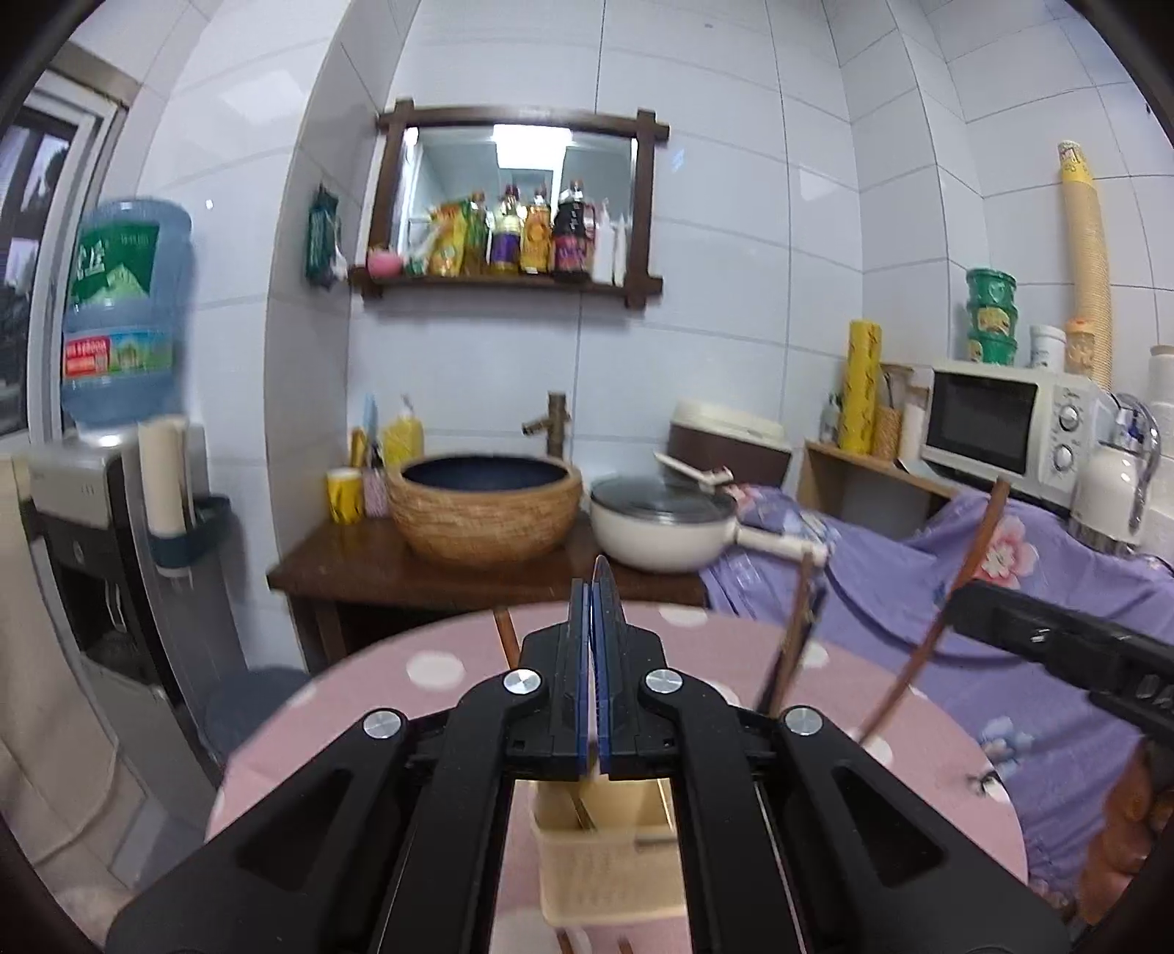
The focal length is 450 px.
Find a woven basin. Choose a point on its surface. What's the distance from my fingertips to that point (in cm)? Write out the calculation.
Where the fingertips would meet: at (586, 592), depth ~ 13.1 cm
Woven basin: at (485, 507), depth ~ 70.6 cm
Forward = object depth - fingertip depth = 70.6 - 13.1 = 57.5 cm
Right of the fingertips ~ -16.1 cm
Down from the fingertips ~ 1.8 cm
Straight-line distance = sqrt(forward**2 + right**2 + down**2) = sqrt(57.5**2 + (-16.1)**2 + 1.8**2) = 59.7 cm
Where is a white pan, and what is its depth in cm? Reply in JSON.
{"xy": [665, 525], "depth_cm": 74.4}
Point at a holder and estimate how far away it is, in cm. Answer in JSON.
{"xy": [602, 859], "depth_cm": 16.4}
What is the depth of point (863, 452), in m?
1.064
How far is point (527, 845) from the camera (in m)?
0.269
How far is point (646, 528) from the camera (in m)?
0.752
